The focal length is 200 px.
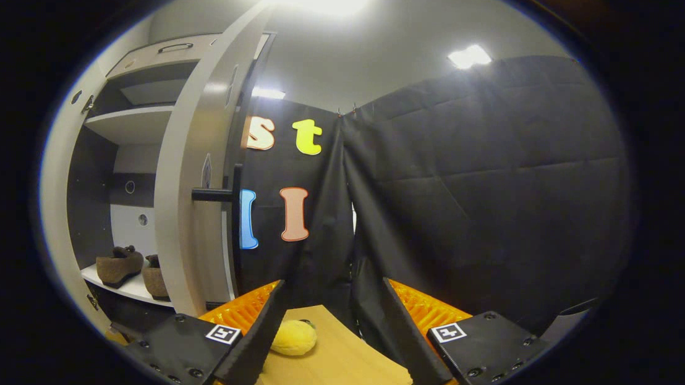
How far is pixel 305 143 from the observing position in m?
1.08

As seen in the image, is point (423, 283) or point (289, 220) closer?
point (423, 283)

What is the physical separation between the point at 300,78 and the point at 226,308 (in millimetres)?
1352

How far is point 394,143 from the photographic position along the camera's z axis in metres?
0.89

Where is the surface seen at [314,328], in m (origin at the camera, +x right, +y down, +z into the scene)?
(-0.093, 0.547, 0.539)

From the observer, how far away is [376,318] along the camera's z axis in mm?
832

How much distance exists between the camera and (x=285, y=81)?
1042 millimetres

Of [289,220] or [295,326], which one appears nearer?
[295,326]

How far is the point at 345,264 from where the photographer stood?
3.414 ft

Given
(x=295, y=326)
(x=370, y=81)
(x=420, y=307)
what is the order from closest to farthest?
(x=420, y=307)
(x=295, y=326)
(x=370, y=81)

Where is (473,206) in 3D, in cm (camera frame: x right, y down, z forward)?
(46.8, 5.0, 59.2)

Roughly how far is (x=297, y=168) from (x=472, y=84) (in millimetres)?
987

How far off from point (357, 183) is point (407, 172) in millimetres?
311

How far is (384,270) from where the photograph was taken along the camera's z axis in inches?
33.40

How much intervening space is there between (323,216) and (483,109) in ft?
3.24

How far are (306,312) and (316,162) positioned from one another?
0.89m

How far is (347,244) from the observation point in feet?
3.47

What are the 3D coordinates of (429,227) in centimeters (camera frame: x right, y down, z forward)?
(34.8, 15.5, 71.7)

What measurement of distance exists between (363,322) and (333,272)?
401mm

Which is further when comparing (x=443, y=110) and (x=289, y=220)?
(x=289, y=220)

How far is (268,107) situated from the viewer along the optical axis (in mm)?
992

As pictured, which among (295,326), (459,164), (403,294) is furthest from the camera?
(459,164)

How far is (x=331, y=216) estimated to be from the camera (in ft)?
3.57
